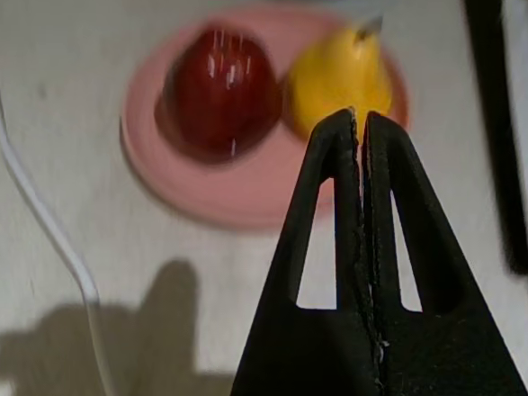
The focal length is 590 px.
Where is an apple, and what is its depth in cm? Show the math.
Pixel: (224, 94)
Endpoints: (198, 37), (246, 151)
Size in the image = √((246 - 198)² + (151 - 37)²) = 124 px
Real size ≈ 7.7 cm
Distance = focal length · real size / size in the image = 590 · 7.7 / 124 = 36.6 cm
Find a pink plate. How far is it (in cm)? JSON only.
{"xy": [232, 193], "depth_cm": 39.1}
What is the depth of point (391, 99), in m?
0.414
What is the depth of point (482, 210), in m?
0.387
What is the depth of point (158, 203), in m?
0.392
